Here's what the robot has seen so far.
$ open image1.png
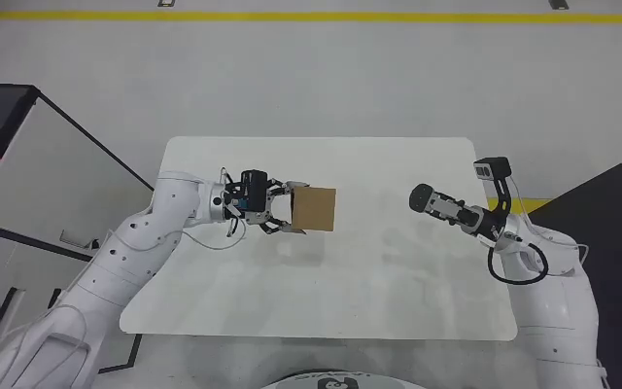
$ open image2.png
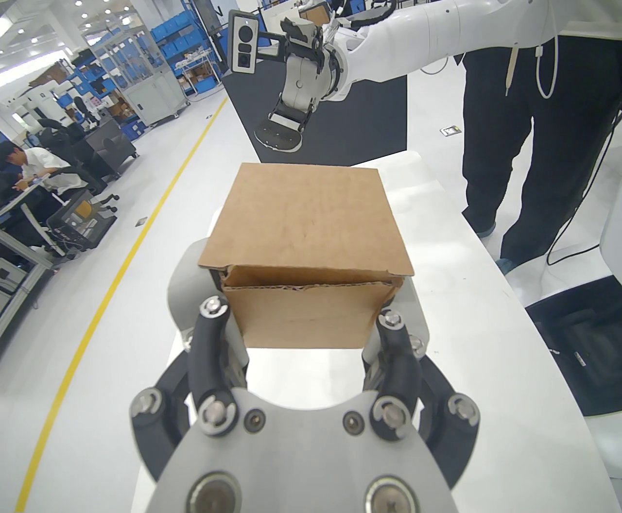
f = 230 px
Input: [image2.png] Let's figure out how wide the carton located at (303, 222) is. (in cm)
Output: Around 8.7 cm, I'd say.
